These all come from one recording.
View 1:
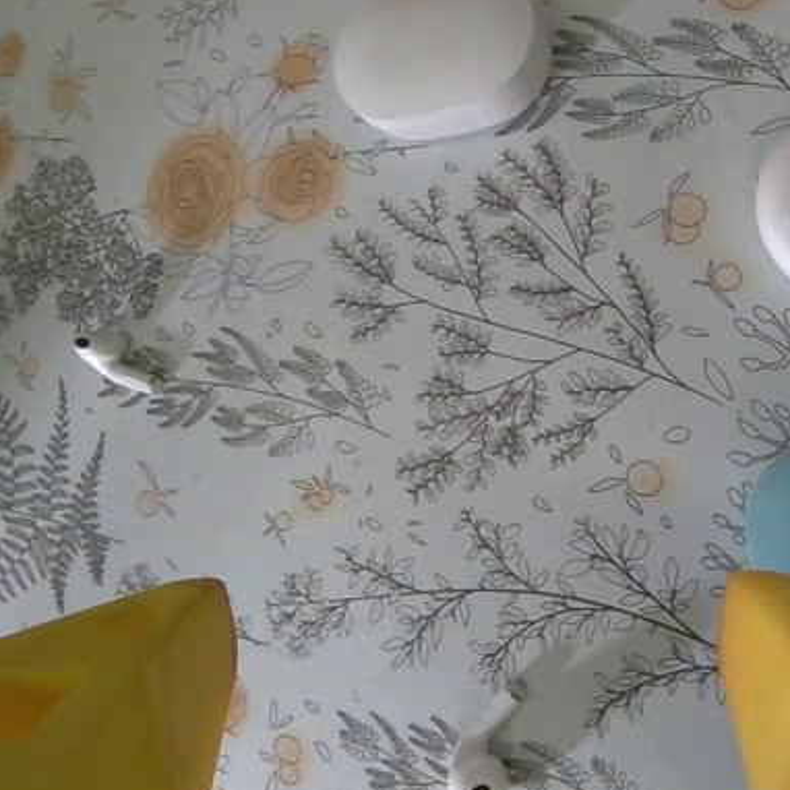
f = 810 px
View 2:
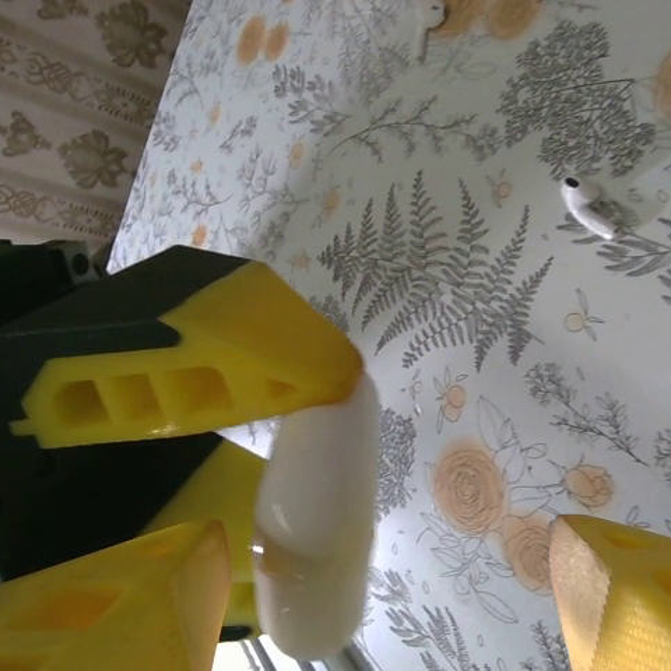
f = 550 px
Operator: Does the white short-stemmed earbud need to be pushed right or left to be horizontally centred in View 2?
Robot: left
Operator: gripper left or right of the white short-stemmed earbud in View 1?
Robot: right
